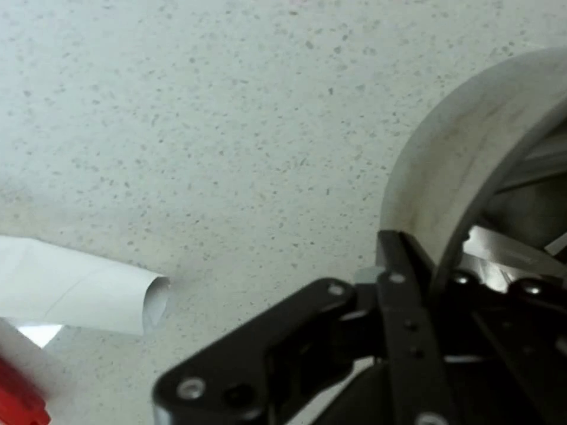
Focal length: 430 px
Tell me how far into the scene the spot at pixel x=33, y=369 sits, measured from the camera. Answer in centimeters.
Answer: 39.9 cm
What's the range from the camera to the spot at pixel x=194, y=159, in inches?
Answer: 11.2 in
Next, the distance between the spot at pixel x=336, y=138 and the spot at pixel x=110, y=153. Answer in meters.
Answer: 0.148 m
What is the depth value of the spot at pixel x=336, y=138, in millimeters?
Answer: 262 mm
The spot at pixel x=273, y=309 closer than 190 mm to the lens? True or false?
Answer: true
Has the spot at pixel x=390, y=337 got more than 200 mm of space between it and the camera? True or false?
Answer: false
